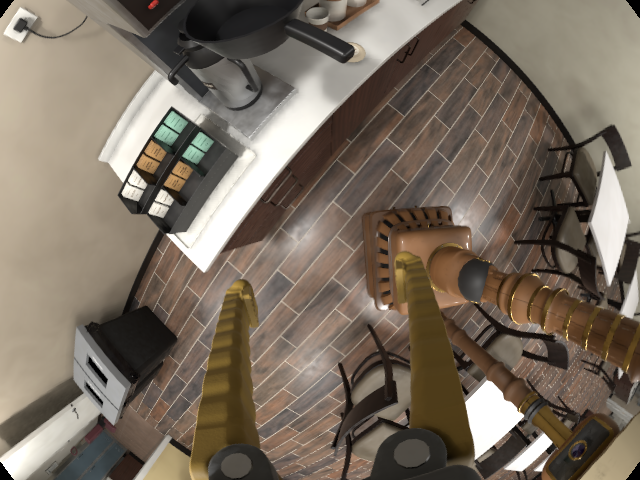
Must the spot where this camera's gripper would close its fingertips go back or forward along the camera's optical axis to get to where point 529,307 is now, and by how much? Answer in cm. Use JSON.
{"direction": "forward", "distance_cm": 15.2}

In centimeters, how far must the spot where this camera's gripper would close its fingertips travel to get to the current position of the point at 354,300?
146.3

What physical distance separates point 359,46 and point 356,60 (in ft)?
0.236

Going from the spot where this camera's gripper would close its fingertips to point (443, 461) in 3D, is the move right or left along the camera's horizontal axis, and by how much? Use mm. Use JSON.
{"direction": "right", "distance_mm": 25}

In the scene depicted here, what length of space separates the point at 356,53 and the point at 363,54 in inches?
1.03

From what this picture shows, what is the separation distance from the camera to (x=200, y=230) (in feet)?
2.354

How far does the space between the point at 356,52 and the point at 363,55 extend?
2.7cm

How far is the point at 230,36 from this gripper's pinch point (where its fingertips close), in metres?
0.389

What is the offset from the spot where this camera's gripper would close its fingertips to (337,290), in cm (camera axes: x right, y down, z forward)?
(11.9, 31.0, 138.9)

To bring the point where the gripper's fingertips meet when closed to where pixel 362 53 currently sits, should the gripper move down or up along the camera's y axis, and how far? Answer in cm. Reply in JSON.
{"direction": "up", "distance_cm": 71.2}

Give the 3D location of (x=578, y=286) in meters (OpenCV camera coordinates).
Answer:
(3.072, 0.553, 1.511)

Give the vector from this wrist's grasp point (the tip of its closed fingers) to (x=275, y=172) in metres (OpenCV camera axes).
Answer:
(-0.144, -0.257, 0.479)

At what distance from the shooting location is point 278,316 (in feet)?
5.409

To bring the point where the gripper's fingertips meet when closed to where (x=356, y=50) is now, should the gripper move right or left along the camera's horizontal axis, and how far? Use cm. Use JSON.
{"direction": "right", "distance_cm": 12.7}

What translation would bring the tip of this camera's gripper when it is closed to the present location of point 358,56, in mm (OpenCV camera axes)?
(132, -694, 415)

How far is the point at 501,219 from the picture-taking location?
1531mm

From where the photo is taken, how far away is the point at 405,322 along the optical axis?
1.622m

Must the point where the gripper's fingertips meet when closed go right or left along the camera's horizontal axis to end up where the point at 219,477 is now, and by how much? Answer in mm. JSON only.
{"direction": "left", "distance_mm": 30}

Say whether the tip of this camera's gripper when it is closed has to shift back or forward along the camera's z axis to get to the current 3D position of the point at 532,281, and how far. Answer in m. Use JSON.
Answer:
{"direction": "forward", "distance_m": 0.175}

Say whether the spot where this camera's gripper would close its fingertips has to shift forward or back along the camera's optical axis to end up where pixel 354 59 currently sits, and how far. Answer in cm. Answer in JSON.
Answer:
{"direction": "forward", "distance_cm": 42.0}
